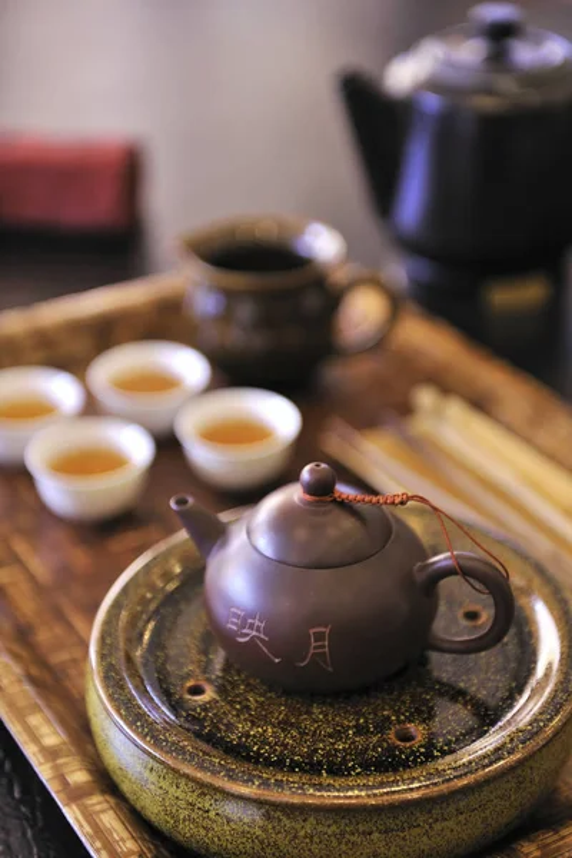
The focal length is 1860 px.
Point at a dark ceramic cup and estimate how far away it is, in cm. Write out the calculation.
Pixel: (278, 298)
Edges: (189, 280), (392, 321)
Size in the image = sqrt((392 - 189)^2 + (321 - 280)^2) = 207 px
Physical size ≈ 11.5 cm
Depth = focal length * physical size / size in the image = 1860 * 11.5 / 207 = 103.3 cm
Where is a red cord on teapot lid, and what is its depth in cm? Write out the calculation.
Pixel: (331, 494)
Edges: (302, 472), (509, 574)
Size in the image = sqrt((509 - 302)^2 + (574 - 472)^2) = 231 px
Physical size ≈ 9.2 cm
Depth = focal length * physical size / size in the image = 1860 * 9.2 / 231 = 74.1 cm
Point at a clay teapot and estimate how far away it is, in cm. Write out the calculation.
Pixel: (328, 588)
Edges: (205, 559), (511, 622)
Size in the image = sqrt((511 - 205)^2 + (622 - 559)^2) = 312 px
Physical size ≈ 12.5 cm
Depth = focal length * physical size / size in the image = 1860 * 12.5 / 312 = 74.5 cm
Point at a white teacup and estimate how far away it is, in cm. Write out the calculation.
Pixel: (92, 485)
Edges: (32, 475), (153, 458)
Size in the image = sqrt((153 - 32)^2 + (475 - 458)^2) = 122 px
Physical size ≈ 6.2 cm
Depth = focal length * physical size / size in the image = 1860 * 6.2 / 122 = 94.5 cm
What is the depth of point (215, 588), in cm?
76.0
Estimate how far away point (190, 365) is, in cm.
104.1
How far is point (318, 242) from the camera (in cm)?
105.5
